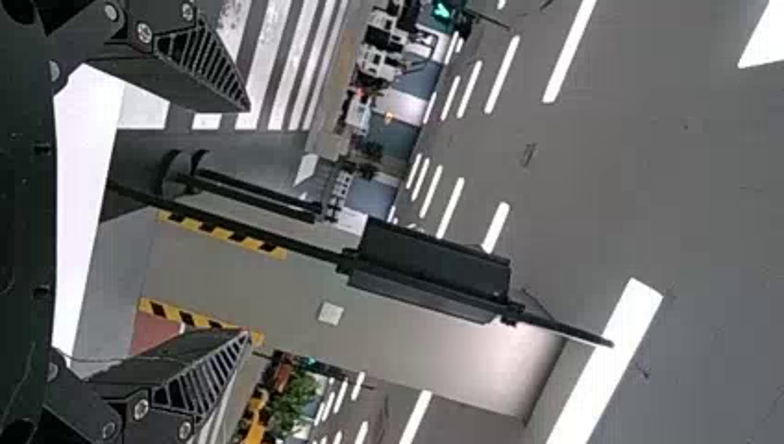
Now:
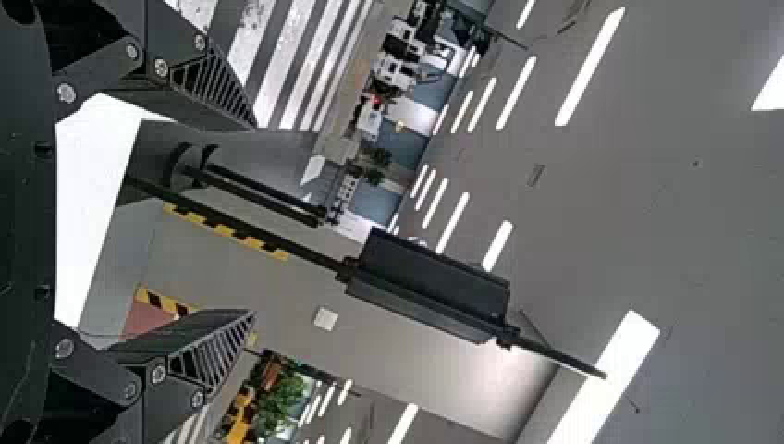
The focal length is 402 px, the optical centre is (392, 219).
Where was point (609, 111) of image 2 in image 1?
[596, 83]
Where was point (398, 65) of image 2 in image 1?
[382, 56]
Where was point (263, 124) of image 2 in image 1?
[252, 123]
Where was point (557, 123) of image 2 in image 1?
[545, 100]
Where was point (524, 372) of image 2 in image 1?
[532, 350]
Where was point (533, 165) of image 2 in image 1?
[525, 145]
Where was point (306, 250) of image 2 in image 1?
[303, 245]
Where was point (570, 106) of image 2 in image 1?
[557, 82]
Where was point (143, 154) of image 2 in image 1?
[132, 164]
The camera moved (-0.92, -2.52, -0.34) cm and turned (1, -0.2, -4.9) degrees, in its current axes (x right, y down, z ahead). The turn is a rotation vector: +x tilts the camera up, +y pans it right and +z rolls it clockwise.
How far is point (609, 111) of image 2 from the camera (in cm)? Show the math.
In image 1: (596, 83)
Lens distortion: small
With the camera's turn undone = (596, 83) rotated by (-1, 0.2, 4.9) degrees = (607, 108)
Parallax in y = 108 - 111 = -3 px, too small to triangulate
Depth: about 332.3 cm
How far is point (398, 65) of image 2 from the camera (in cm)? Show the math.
In image 1: (382, 56)
Lens distortion: small
With the camera's turn undone = (382, 56) rotated by (-1, 0.2, 4.9) degrees = (397, 64)
Parallax in x = 397 - 398 = -1 px, too small to triangulate
Depth: about 859.7 cm
